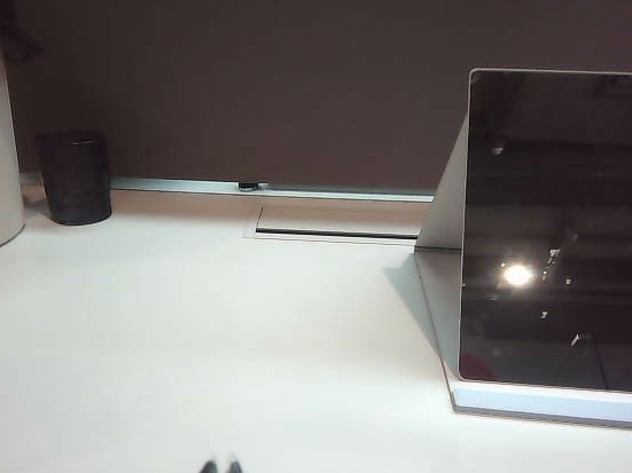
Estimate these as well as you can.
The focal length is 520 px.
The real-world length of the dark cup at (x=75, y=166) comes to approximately 111mm.
